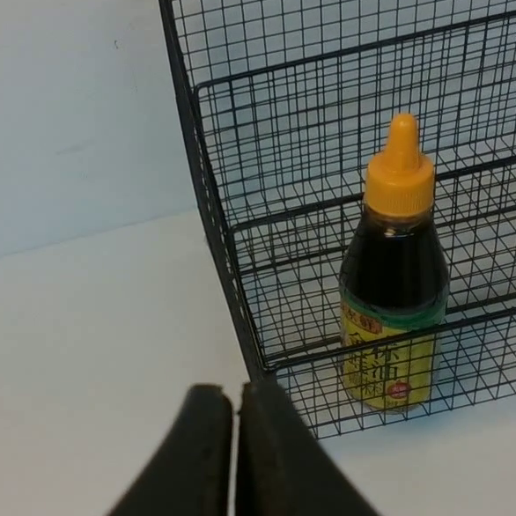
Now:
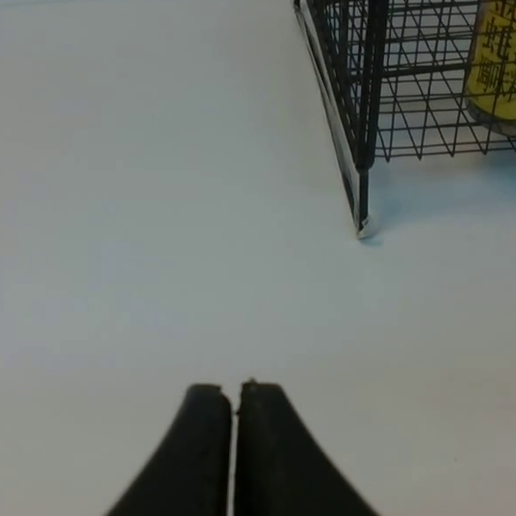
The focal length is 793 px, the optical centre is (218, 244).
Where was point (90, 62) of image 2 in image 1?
[49, 320]
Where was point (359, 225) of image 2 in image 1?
hidden
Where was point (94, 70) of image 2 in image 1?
[55, 329]
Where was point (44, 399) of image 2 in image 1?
out of view
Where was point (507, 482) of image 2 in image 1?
out of view
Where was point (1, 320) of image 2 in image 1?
out of view
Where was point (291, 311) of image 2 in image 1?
out of view
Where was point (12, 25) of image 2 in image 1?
out of view
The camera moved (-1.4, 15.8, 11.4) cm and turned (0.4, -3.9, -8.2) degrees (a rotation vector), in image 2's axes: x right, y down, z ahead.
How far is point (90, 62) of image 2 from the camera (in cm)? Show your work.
Match in image 1: (49, 320)
Lens distortion: small
Without the rotation = (49, 320) rotated by (-0.4, 3.9, 8.2) degrees = (95, 304)
Disparity in y = 304 - 62 = 242 px
Pixels from centre = 304 - 244 = 60 px
Depth = (focal length * move down - pixels from centre * move ahead) / disparity = (793 * 15.8 - 60 * 11.4) / 242 = (12529.4 - 684) / 242 = 11845.4 / 242 = 48.9 cm
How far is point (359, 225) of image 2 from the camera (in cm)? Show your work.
Match in image 1: hidden, so can't triangulate
Depth ~ 35.4 cm
